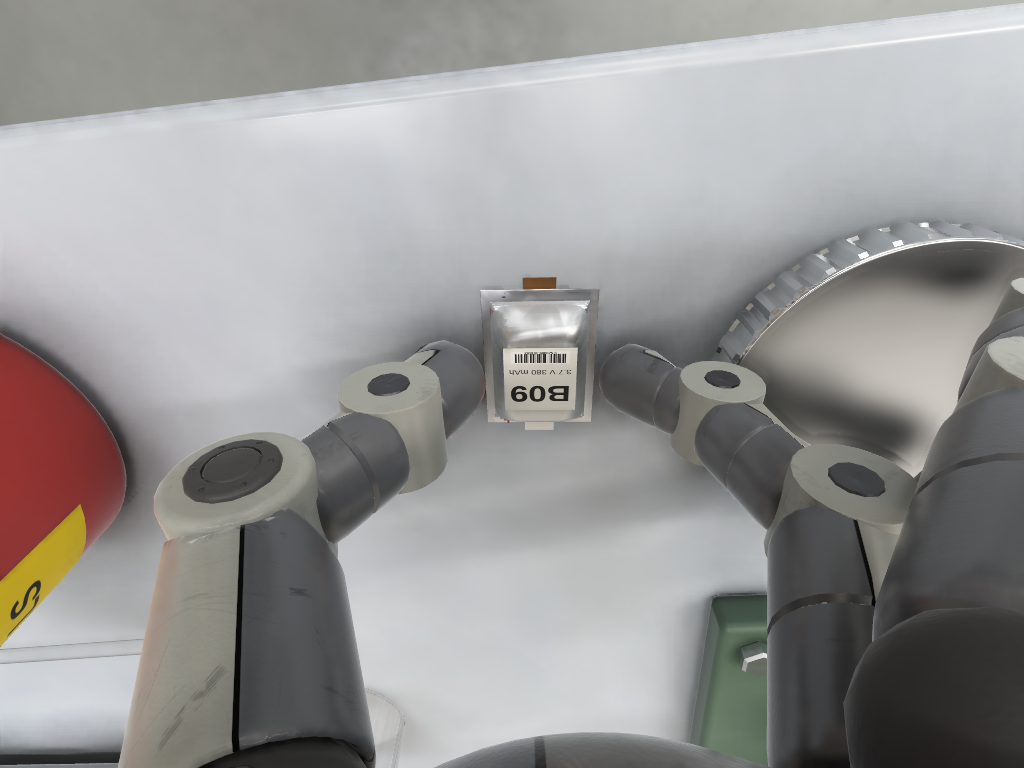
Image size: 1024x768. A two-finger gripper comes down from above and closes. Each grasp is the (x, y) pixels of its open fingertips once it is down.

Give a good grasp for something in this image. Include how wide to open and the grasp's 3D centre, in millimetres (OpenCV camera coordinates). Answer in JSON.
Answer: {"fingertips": [[457, 361], [619, 361]], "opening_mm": 52, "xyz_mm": [8, -7, 165]}

